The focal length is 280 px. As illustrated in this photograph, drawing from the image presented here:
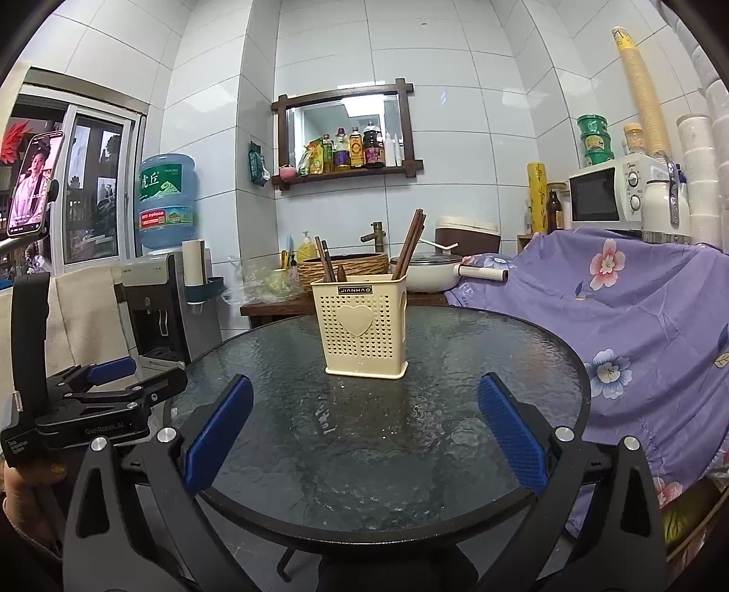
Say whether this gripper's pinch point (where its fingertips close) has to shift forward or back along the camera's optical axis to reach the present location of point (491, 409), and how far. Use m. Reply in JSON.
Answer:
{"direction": "back", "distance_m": 0.028}

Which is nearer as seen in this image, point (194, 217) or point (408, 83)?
point (194, 217)

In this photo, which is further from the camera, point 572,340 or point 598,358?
point 572,340

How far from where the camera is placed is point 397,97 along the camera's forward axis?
1.21 meters

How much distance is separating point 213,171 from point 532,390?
1312 mm

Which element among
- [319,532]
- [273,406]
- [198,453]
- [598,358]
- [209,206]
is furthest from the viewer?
[209,206]

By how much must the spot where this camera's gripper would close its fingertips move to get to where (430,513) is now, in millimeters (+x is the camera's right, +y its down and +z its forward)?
(54, 147, 47)

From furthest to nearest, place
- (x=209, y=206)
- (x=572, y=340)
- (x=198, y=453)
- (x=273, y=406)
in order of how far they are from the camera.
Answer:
1. (x=209, y=206)
2. (x=572, y=340)
3. (x=273, y=406)
4. (x=198, y=453)

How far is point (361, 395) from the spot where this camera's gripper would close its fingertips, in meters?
0.28

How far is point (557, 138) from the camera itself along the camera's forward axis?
97.4 cm

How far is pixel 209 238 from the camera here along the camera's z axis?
1073 millimetres

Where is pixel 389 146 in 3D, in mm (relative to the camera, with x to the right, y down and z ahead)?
(122, -718, 1231)

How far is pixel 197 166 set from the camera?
101.3 cm

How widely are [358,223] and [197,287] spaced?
838mm

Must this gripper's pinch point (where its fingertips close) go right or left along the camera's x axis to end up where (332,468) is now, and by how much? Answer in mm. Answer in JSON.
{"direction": "left", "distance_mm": 33}

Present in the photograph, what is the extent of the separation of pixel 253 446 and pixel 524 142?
1715 millimetres

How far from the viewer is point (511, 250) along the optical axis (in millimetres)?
1340

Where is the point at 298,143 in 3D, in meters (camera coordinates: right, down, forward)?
(-0.361, -0.827, 1.359)

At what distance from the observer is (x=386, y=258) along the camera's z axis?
112.7cm

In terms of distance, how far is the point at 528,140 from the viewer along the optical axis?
3.928ft

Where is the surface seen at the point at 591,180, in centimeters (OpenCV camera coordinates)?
(85.1, -42.4, 72.6)

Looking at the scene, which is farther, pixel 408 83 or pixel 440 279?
pixel 408 83

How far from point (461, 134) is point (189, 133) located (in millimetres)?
1373

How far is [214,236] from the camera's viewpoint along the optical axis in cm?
106.9

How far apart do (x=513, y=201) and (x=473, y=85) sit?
0.71m

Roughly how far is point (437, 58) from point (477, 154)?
2.147 feet

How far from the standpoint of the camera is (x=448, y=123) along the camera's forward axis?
1.24 meters
